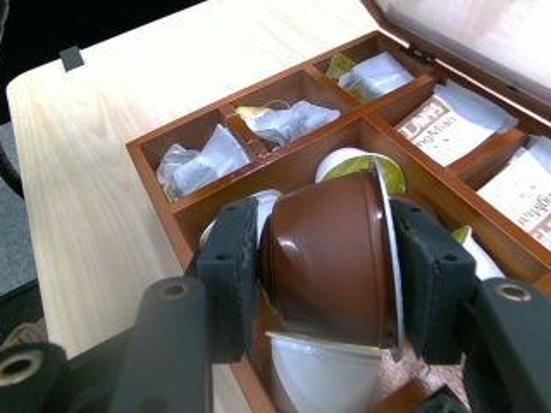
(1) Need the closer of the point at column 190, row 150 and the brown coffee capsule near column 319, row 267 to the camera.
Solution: the brown coffee capsule near column 319, row 267
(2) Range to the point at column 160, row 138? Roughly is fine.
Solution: approximately 23 centimeters
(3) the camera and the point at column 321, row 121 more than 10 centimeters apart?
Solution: yes
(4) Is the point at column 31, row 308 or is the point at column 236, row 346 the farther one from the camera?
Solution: the point at column 31, row 308
